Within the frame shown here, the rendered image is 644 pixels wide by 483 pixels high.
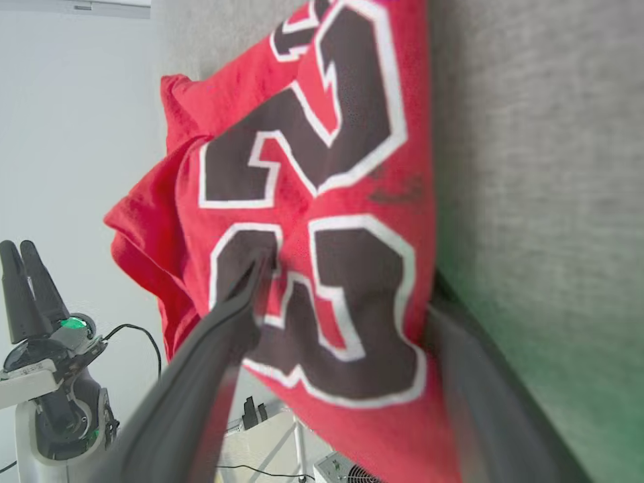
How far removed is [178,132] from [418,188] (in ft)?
0.62

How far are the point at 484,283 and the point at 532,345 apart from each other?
0.02 m

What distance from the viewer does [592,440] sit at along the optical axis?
70mm

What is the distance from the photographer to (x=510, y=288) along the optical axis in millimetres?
76

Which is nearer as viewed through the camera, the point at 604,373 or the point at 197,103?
the point at 604,373

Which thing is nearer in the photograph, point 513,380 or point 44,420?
point 513,380

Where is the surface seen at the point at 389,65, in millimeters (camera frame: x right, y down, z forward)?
(15, -40, 72)

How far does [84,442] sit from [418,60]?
36.5 cm

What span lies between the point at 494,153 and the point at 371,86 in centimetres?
3.1

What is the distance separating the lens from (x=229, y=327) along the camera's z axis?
0.08 meters

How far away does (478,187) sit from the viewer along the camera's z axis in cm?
7.5

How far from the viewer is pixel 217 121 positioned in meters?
0.18

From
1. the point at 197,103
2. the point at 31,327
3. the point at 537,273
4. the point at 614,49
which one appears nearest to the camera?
the point at 614,49

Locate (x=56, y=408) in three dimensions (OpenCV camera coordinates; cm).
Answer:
(-21.5, 13.5, 26.3)

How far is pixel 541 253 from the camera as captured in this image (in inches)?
2.66

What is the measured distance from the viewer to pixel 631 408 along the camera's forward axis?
0.06 m

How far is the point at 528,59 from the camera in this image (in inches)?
2.32

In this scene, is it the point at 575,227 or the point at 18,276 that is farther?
the point at 18,276

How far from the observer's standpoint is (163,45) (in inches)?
12.30

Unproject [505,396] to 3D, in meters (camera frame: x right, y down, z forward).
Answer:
(0.034, 0.029, 0.060)

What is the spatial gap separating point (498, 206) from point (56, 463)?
379 millimetres

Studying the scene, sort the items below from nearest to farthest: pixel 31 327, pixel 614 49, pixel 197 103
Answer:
pixel 614 49, pixel 197 103, pixel 31 327

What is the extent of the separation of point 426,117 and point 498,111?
0.049 feet
